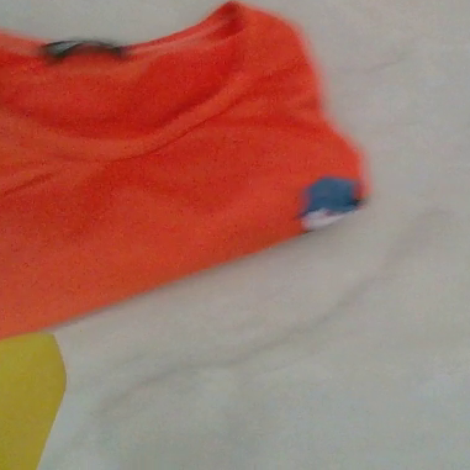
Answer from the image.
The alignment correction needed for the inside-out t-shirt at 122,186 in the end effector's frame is 9.8 cm to the left and 5.0 cm down.
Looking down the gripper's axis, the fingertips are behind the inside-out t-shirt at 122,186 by 16.8 cm.
